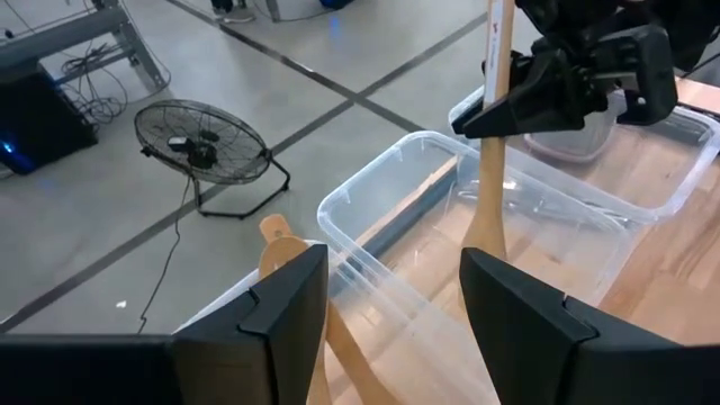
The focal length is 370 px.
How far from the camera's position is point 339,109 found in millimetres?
2272

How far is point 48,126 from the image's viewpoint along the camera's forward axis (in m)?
2.177

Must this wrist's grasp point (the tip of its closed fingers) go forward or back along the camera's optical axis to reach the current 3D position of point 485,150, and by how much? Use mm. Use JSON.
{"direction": "forward", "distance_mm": 186}

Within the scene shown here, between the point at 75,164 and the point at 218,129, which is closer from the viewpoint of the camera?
the point at 218,129

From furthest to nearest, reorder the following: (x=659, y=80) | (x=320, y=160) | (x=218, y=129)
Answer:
(x=320, y=160) > (x=218, y=129) > (x=659, y=80)

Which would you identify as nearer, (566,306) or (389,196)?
(566,306)

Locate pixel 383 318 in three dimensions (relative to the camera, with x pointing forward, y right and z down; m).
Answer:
(0.457, 0.026, 0.142)

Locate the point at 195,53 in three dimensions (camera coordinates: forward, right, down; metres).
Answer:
(3.056, -1.413, -1.285)

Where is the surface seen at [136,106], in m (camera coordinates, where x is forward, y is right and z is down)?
(2.622, -1.639, -0.720)

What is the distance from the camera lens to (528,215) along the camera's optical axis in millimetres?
530

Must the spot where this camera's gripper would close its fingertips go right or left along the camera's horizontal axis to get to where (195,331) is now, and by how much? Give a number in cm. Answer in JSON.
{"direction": "left", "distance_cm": 3.8}

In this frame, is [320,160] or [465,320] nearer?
[465,320]

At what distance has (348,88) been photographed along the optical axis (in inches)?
94.92

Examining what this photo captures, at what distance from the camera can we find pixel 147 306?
1.519 metres

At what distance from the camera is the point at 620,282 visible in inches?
17.66

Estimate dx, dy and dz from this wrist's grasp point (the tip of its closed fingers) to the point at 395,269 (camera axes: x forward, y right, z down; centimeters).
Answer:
(38.9, 3.5, 6.8)

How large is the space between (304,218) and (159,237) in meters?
0.725

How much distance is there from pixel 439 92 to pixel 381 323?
204.4cm

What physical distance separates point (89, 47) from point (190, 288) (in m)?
2.253

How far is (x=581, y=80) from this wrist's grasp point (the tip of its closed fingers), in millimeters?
224

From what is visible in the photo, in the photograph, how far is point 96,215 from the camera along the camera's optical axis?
1.925 meters

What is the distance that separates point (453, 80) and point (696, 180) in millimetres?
2125

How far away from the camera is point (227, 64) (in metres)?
2.856

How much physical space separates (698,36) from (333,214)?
1.108ft

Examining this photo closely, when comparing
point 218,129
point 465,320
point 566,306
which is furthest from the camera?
point 218,129

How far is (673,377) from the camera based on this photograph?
0.042m

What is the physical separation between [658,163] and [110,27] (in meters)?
3.066
